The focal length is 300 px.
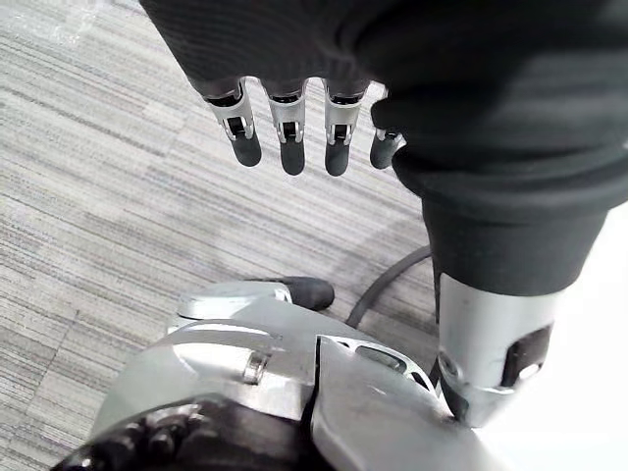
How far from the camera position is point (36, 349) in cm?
51.8

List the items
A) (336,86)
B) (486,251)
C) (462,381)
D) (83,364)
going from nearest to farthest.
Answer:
(486,251)
(462,381)
(336,86)
(83,364)

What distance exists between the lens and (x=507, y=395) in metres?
0.08

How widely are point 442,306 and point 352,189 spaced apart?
550 mm

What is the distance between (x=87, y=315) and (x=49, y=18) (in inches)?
23.74

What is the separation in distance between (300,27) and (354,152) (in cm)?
57.9

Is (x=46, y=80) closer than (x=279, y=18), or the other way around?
(x=279, y=18)

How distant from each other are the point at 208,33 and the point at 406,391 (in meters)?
0.11

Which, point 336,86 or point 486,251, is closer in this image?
point 486,251

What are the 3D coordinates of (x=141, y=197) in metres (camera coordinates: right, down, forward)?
(-0.337, -0.088, 0.557)

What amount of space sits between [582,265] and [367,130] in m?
0.62

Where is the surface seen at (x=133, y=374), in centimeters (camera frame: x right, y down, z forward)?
(-4.0, 2.8, 6.3)

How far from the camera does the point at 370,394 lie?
6.6 centimetres

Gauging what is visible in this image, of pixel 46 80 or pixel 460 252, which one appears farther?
pixel 46 80

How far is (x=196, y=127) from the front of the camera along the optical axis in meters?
0.58

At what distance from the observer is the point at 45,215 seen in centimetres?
54.2

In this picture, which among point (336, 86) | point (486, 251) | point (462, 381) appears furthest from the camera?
point (336, 86)

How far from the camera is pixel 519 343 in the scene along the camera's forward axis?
7.0cm

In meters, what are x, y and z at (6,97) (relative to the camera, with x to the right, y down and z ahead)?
(-0.609, -0.283, 0.562)

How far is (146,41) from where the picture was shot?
59.8 cm

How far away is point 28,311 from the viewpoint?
523mm

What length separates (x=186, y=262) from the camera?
1.809 ft
